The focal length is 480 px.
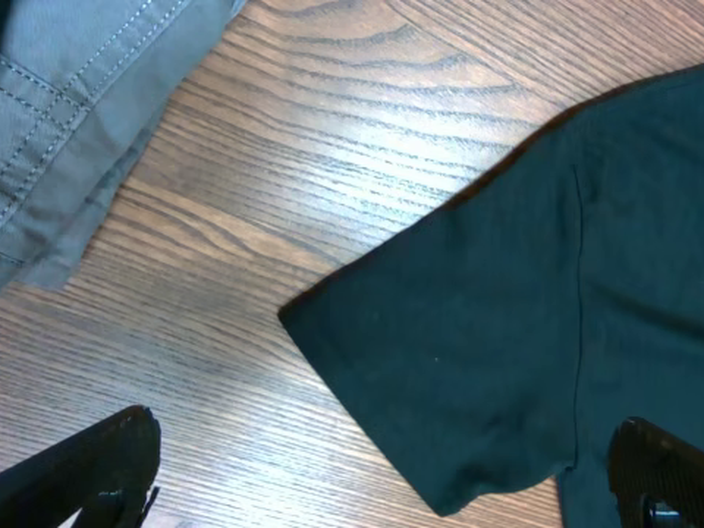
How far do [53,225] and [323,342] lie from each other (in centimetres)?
13.3

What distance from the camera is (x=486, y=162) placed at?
25.3 cm

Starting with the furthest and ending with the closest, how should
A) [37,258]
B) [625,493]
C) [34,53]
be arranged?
[37,258]
[34,53]
[625,493]

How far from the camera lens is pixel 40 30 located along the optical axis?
0.16 metres

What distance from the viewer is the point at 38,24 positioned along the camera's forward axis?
0.16 meters

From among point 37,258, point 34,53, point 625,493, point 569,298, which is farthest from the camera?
point 569,298

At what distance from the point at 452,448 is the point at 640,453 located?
0.21 meters

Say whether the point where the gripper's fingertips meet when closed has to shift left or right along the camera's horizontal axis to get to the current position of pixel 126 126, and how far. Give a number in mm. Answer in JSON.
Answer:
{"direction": "left", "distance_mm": 90}

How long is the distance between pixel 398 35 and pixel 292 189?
0.09 metres

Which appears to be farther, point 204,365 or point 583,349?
point 583,349

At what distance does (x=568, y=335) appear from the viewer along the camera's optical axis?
27.8cm

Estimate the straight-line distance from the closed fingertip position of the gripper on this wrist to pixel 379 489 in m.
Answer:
0.21

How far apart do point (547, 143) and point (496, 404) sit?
153 millimetres

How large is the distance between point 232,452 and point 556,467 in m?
0.20

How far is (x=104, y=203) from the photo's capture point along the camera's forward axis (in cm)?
21.2

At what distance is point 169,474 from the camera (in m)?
0.26

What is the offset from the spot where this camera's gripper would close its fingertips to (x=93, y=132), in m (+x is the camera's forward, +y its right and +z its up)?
(0.082, -0.099, 0.081)

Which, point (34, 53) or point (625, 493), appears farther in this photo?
point (34, 53)

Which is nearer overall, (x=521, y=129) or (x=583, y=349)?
(x=521, y=129)

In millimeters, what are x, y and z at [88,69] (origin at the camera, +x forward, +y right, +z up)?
(170, -90, 67)

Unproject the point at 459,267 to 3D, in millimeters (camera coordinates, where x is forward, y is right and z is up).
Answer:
(260, 60, -2)

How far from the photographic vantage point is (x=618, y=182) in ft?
0.87

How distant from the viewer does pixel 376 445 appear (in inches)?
10.61

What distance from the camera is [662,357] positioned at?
290 millimetres

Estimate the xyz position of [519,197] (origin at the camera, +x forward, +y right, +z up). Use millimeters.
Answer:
(258, 94, 37)

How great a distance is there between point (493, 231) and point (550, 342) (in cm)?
7.9

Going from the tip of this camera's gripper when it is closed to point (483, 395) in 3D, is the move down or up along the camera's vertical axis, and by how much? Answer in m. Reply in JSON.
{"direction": "down", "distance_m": 0.043}
